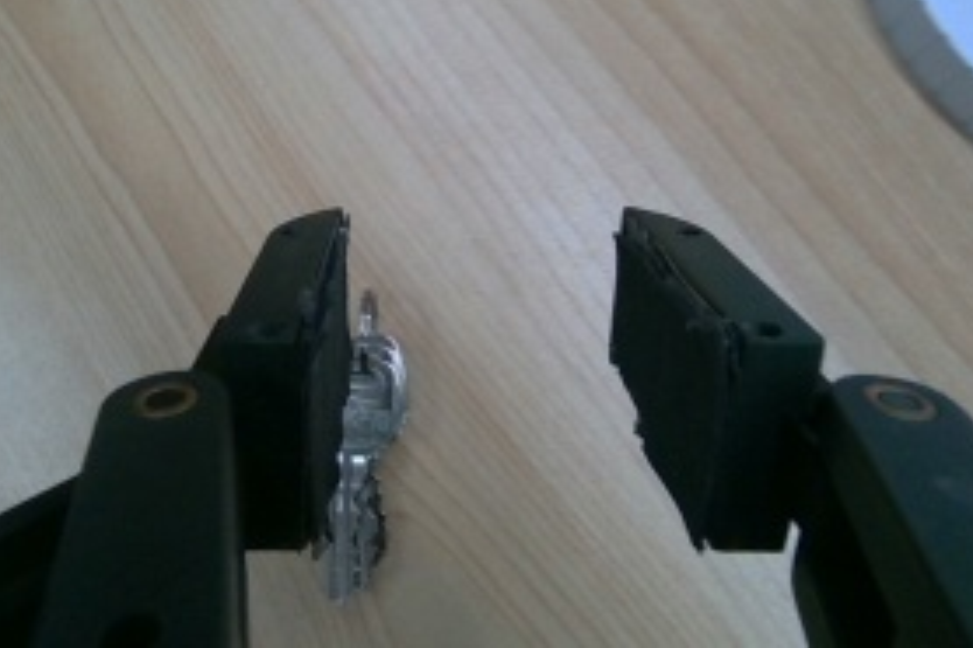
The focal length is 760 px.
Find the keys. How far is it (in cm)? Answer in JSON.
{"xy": [365, 446], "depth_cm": 17.4}
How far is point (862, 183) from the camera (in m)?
0.188
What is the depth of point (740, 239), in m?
0.187
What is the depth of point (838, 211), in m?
0.187
